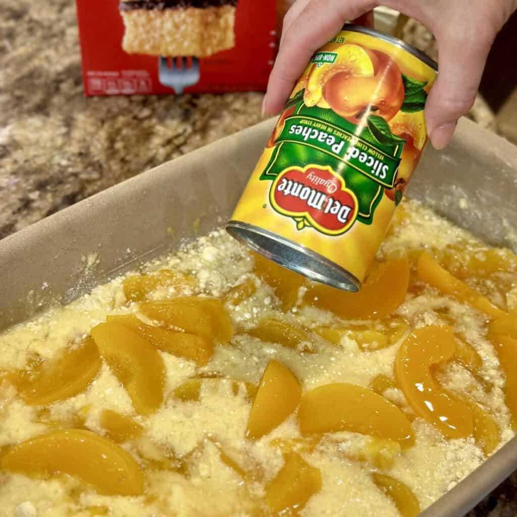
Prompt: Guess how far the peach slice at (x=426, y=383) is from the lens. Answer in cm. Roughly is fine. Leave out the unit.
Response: 49

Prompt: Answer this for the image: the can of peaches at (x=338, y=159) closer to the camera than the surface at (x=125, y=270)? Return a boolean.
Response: true

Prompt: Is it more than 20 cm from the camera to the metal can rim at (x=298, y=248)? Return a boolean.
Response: true

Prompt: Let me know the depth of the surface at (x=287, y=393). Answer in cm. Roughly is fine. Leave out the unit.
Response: 48

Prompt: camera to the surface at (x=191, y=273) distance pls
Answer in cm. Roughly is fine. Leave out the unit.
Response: 55

